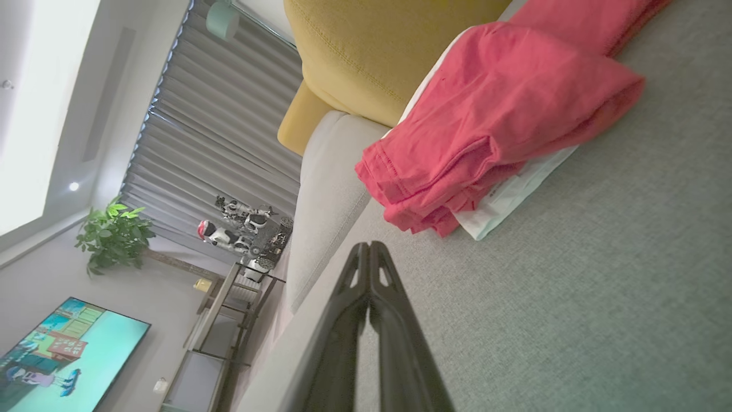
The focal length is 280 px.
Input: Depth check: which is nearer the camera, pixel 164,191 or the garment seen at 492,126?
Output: the garment seen at 492,126
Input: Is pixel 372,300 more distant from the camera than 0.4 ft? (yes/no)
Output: no
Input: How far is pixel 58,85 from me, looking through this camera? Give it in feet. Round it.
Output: 8 ft
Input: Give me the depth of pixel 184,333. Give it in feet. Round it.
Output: 9 ft
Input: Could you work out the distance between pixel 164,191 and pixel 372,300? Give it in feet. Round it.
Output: 14 ft
